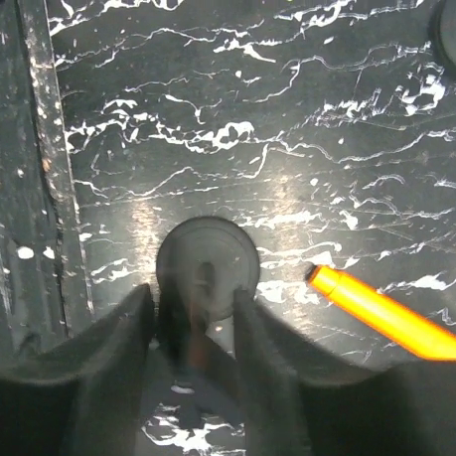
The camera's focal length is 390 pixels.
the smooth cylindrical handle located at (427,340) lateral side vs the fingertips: Right
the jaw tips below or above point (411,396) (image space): Above
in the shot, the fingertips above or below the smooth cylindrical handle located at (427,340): Above
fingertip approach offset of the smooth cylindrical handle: 8 centimetres
